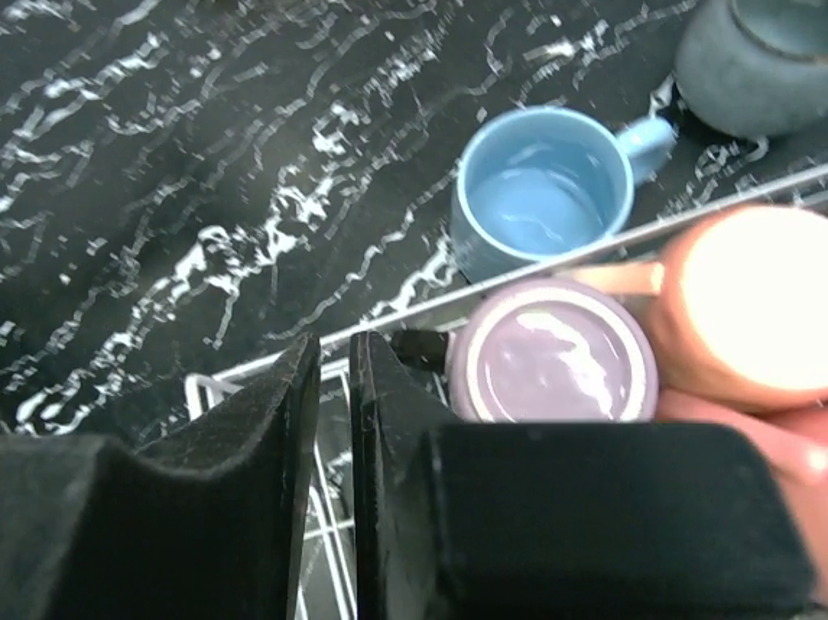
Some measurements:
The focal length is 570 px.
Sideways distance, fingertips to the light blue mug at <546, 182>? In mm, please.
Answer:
133 millimetres to the right, approximately.
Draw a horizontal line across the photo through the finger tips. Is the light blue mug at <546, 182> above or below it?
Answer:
The light blue mug at <546, 182> appears above the finger tips in the photo.
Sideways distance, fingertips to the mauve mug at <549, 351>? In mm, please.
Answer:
84 millimetres to the right, approximately.
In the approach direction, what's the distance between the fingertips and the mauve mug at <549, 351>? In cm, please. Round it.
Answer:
Close to 4 centimetres.
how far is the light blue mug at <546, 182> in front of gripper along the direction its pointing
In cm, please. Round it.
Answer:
21 centimetres.
